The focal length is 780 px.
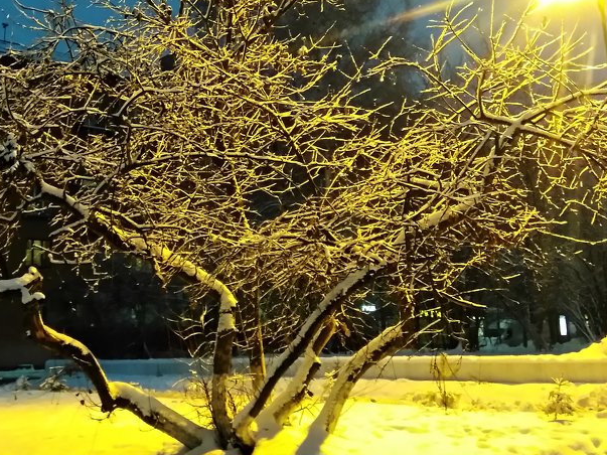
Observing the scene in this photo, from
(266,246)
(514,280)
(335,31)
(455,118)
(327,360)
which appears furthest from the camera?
(514,280)

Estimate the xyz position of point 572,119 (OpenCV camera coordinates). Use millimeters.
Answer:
(2777, -1135, 8411)

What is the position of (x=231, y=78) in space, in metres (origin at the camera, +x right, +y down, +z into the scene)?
(-0.66, -1.37, 7.07)

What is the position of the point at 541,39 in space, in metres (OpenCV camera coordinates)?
(2.94, -2.34, 9.97)

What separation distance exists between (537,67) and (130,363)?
18768mm

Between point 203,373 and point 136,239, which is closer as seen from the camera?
point 136,239

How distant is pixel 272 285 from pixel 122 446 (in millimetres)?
2581

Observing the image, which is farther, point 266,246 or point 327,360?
point 327,360

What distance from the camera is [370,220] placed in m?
8.43

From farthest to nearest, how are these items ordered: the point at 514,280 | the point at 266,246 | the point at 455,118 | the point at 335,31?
1. the point at 514,280
2. the point at 335,31
3. the point at 455,118
4. the point at 266,246

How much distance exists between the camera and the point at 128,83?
23.2ft

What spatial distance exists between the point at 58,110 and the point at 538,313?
26.0m

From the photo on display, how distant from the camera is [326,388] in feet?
40.2

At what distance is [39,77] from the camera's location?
24.1 ft

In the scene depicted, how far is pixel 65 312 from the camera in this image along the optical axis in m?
29.9

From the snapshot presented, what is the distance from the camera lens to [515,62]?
8.48m

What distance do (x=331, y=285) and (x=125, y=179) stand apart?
111 inches

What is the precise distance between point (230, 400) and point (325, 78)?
14205 millimetres

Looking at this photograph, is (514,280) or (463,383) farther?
(514,280)

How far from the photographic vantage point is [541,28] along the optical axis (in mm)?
8189

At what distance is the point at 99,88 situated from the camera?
7.24 meters

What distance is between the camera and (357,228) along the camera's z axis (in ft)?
26.3

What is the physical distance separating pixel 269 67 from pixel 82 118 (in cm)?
340
